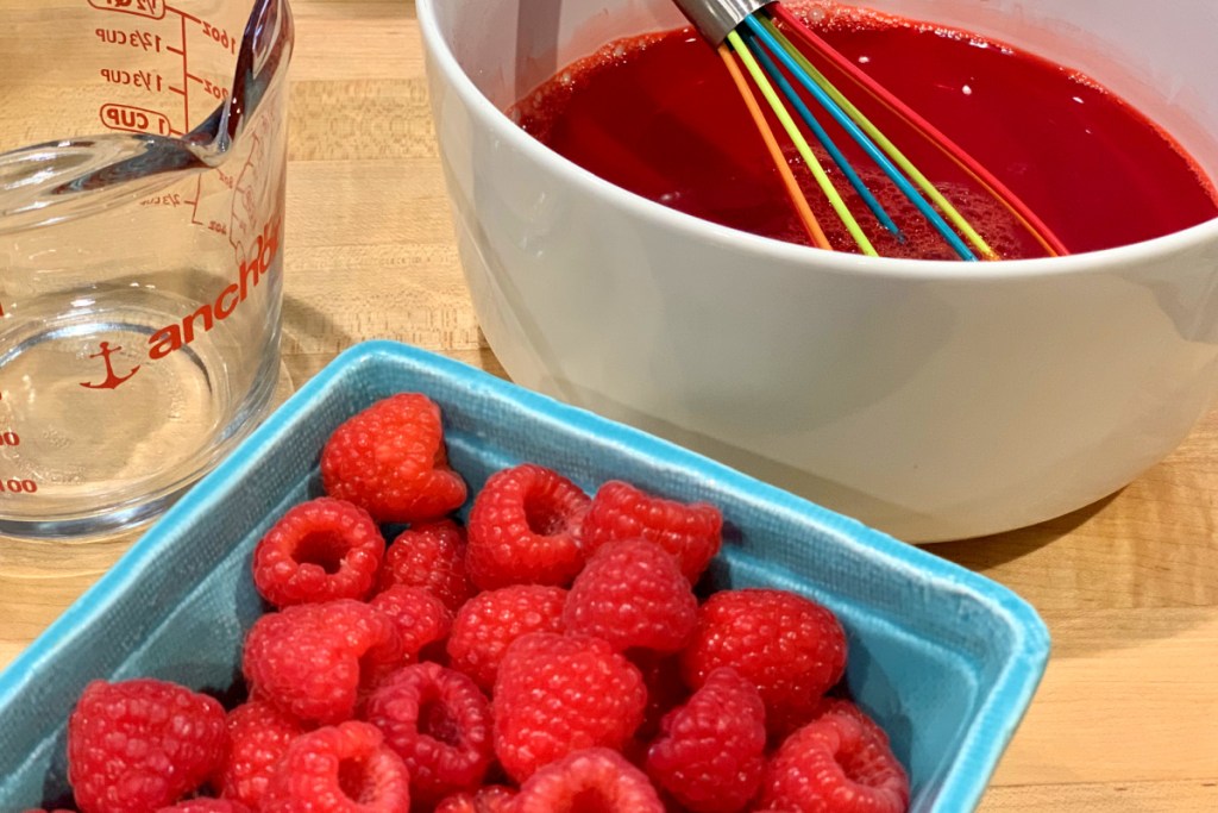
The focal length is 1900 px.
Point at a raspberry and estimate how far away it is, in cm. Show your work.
Location: (770, 650)
Opposite edges: (698, 621), (841, 676)
Span in pixels = sqrt((841 - 698)^2 + (676 - 621)^2) = 153 px
Physical span: about 2.2 cm
Depth = focal length * physical span / span in pixels = 1900 * 2.2 / 153 = 27.3 cm
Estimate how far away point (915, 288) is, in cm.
26.6
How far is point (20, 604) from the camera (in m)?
0.317
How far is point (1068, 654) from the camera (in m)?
0.313
